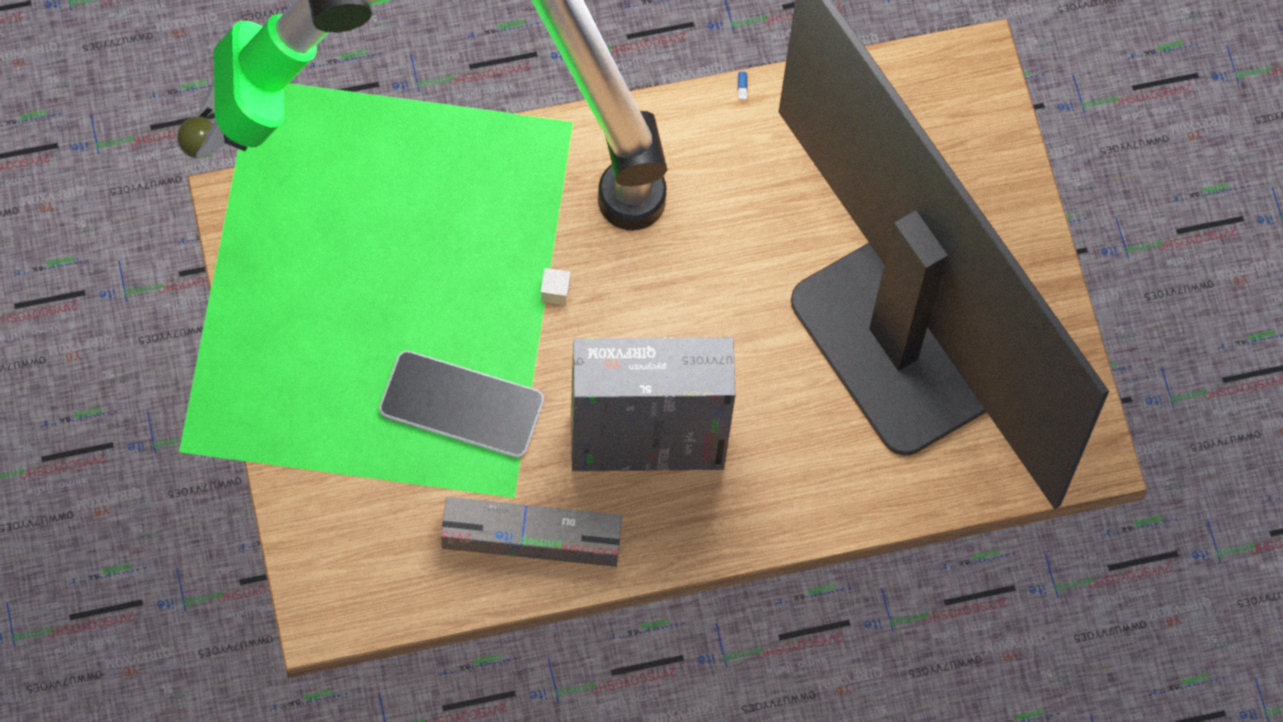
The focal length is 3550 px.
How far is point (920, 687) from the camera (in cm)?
446.4
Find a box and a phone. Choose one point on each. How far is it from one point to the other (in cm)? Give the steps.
Box: at (652, 403), depth ≈ 342.6 cm
Phone: at (462, 404), depth ≈ 361.5 cm
Difference in the image plane ≈ 19.3 cm
Depth difference = 361.5 - 342.6 = 18.9 cm
Total distance = √(difference in the image plane² + depth difference²) = √(19.3² + 18.9²) = 27.0 cm
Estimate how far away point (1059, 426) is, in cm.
336.1
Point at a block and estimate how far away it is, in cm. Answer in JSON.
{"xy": [555, 287], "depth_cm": 364.6}
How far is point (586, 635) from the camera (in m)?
4.476
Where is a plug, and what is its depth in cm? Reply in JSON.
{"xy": [742, 85], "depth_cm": 375.5}
